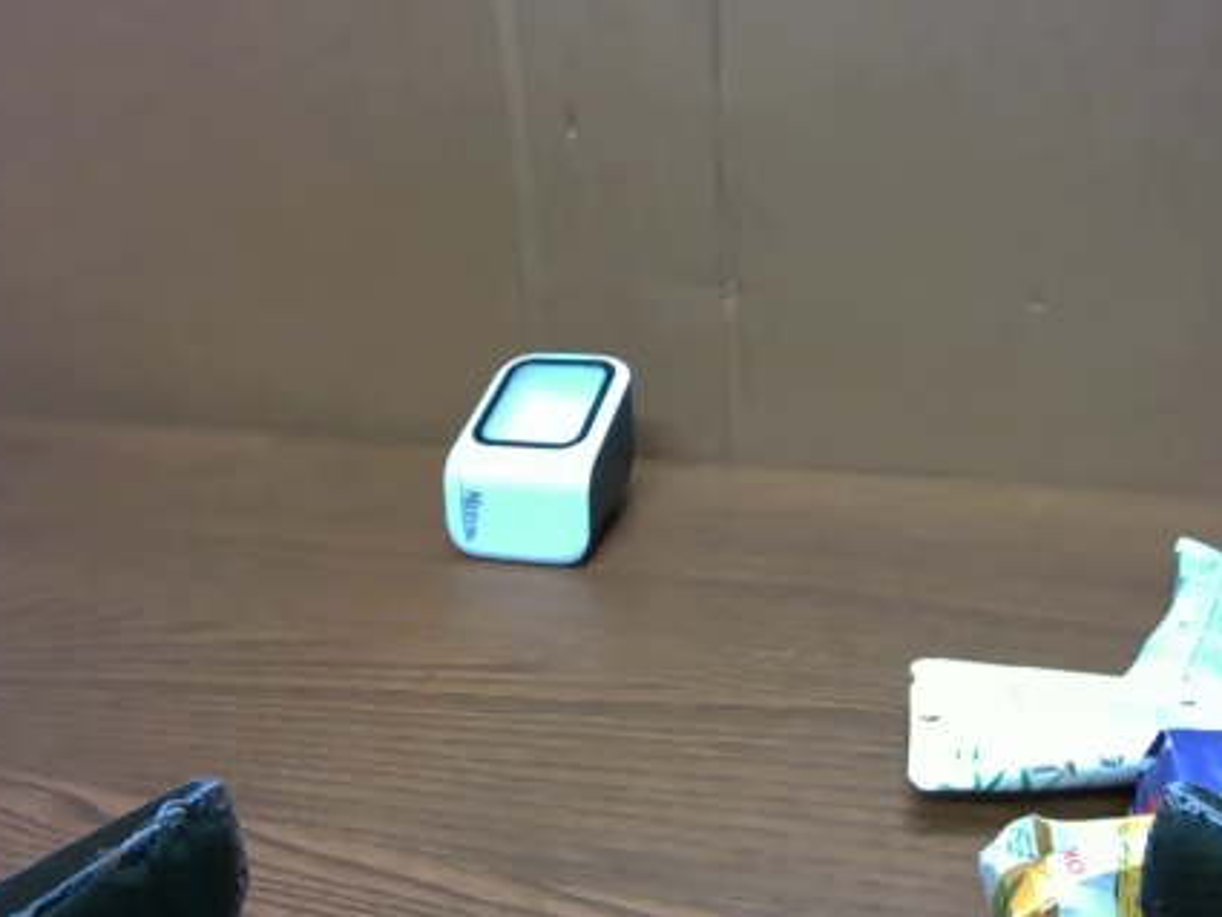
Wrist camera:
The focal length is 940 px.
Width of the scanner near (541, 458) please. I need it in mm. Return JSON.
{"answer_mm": 113}

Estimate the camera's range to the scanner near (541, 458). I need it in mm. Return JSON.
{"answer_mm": 525}

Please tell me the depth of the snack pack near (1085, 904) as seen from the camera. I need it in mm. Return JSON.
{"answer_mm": 218}

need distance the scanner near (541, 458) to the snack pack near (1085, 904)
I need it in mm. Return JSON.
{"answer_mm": 371}

